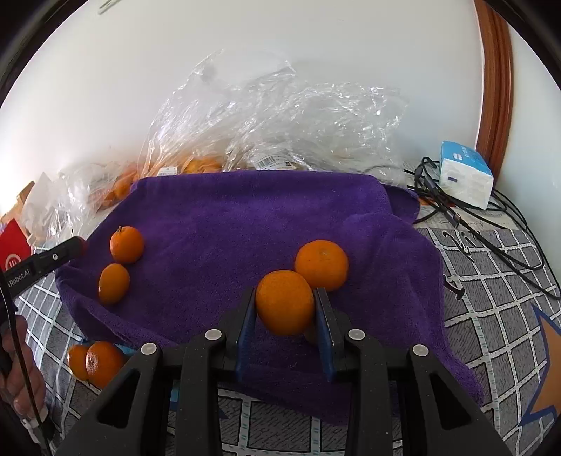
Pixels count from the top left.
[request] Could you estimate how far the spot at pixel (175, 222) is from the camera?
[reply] It's about 23.8 cm away.
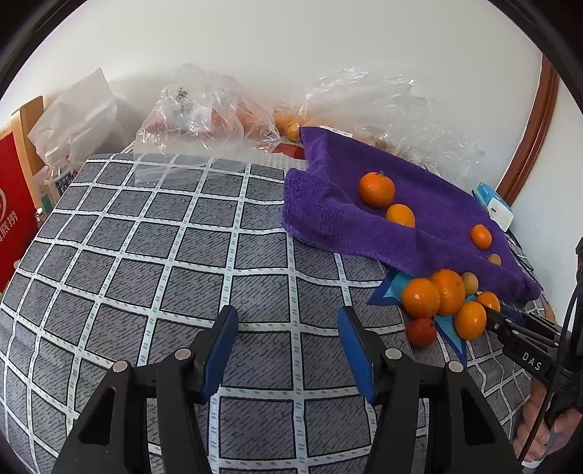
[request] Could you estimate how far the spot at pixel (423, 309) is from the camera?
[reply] It's about 13.7 cm away.
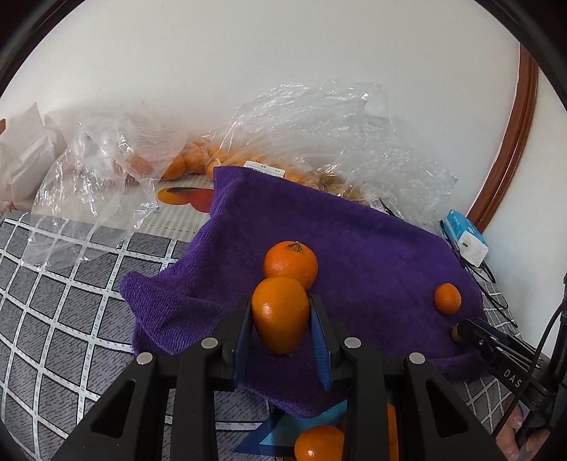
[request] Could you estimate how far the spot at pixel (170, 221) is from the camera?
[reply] It's about 20.3 cm away.
